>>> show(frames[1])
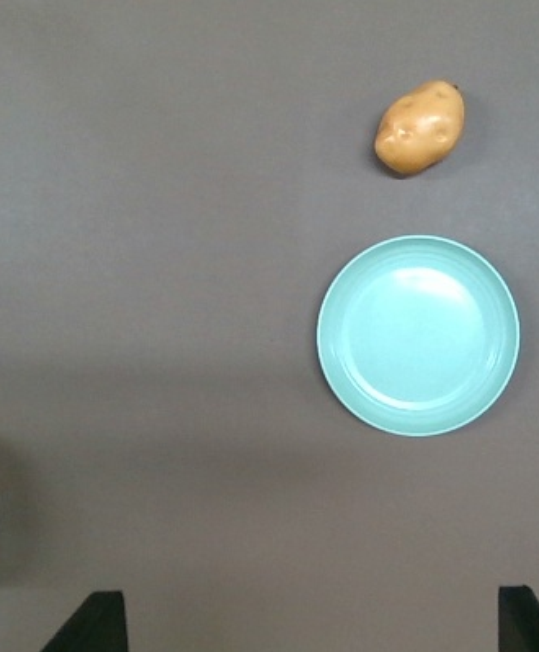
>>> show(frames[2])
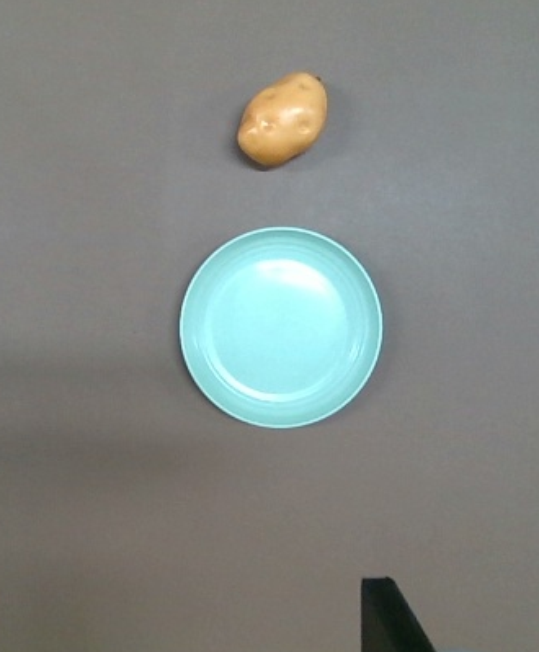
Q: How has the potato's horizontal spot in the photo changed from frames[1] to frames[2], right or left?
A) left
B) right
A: A
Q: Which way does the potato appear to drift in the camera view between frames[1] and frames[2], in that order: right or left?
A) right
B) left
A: B
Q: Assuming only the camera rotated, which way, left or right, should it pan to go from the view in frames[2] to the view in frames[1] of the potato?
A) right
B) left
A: B
